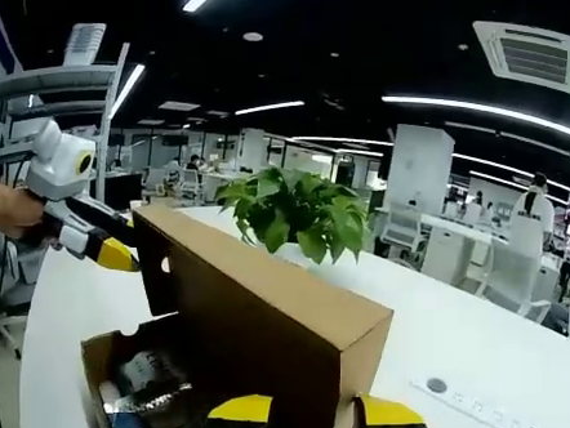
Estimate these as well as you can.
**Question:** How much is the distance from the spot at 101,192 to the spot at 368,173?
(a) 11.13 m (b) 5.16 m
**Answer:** (b)

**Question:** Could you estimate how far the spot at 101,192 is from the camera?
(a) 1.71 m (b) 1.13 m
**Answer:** (a)

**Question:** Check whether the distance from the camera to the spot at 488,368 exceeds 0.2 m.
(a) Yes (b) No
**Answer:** (a)

